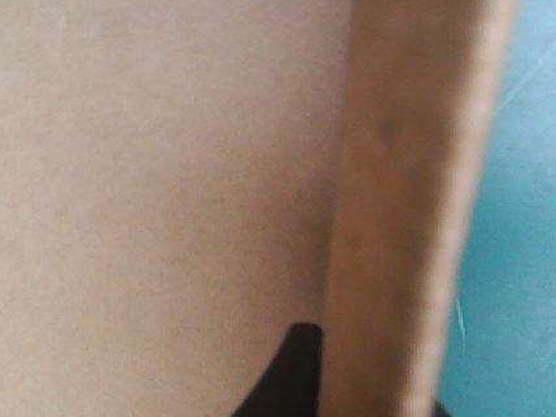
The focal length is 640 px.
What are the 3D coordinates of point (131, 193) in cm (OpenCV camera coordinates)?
(-3.5, -0.4, 15.7)

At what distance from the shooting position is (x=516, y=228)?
14.3 cm

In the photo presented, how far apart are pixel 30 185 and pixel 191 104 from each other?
0.152 feet

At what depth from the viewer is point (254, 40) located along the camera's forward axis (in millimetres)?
142

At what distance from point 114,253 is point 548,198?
10.4 cm

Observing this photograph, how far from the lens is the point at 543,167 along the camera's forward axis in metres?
0.139

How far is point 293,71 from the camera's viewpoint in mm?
142

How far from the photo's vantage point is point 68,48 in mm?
151

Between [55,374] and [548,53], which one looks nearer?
[548,53]

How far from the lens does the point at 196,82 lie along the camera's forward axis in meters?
0.147

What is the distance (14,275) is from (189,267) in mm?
46

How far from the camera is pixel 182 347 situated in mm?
165

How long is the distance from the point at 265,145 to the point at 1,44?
65 millimetres

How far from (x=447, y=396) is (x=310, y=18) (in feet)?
0.319

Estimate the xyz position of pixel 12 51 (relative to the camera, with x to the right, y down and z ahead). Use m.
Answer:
(-0.061, -0.036, 0.155)

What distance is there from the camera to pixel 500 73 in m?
0.135

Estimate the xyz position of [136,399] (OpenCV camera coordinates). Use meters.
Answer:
(-0.036, 0.050, 0.172)

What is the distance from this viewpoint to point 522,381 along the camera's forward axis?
0.153m
